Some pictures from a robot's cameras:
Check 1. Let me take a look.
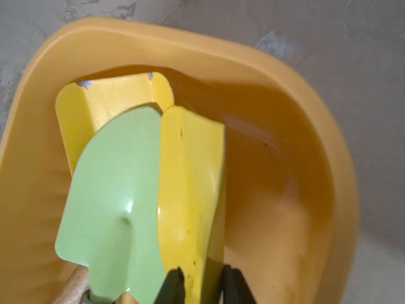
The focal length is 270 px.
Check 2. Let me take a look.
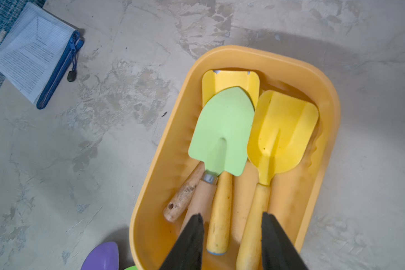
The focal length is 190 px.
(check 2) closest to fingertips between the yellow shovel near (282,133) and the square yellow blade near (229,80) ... yellow shovel
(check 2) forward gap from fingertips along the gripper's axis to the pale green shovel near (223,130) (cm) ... 14.1
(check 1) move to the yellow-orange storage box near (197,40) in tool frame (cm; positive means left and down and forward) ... (+0.3, -7.2, +4.0)
